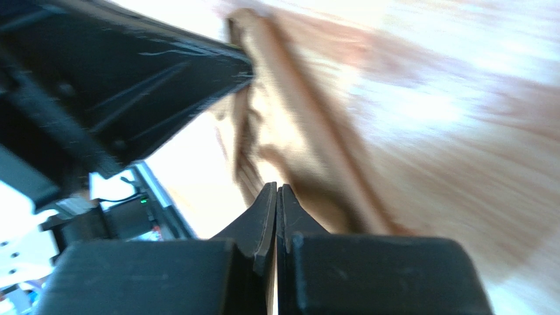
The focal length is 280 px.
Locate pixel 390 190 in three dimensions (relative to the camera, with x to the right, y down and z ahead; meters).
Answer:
(0.046, 0.014, 0.114)

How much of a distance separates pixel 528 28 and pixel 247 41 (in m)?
0.111

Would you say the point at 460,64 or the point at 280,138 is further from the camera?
the point at 280,138

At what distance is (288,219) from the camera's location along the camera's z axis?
94mm

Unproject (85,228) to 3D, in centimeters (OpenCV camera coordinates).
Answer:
(-26.5, 10.0, 38.7)

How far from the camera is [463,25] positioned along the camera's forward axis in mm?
79

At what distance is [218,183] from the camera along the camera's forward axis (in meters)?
0.249

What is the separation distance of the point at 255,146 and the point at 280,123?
31 millimetres

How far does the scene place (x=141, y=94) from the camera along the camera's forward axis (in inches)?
4.78

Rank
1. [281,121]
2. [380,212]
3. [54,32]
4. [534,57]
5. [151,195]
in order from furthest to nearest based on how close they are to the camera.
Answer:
1. [151,195]
2. [281,121]
3. [380,212]
4. [54,32]
5. [534,57]

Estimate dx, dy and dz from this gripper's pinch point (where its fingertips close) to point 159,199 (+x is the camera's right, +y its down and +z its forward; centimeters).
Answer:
(-18.6, 5.1, 29.9)

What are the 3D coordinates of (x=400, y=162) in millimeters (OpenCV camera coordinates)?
(47, 2, 107)

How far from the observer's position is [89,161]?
0.119 meters

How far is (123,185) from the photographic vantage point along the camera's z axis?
48.2cm

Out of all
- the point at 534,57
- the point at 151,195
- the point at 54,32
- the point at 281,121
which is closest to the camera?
the point at 534,57

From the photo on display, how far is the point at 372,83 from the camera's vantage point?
0.107 metres

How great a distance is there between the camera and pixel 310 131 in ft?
0.428

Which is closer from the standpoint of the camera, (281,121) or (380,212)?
(380,212)

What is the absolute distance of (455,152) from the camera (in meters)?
0.091

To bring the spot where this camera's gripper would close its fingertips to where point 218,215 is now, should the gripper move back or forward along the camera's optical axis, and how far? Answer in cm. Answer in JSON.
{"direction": "forward", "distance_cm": 12.4}

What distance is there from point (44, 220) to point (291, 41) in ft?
1.346

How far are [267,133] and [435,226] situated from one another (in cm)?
9.2

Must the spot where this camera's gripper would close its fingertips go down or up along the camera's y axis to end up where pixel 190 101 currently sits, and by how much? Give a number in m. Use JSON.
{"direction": "up", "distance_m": 0.044}

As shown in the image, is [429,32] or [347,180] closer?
[429,32]

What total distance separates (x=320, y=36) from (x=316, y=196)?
7.3cm

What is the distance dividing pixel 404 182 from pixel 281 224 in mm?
52

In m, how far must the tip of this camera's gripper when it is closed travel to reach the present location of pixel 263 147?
0.027
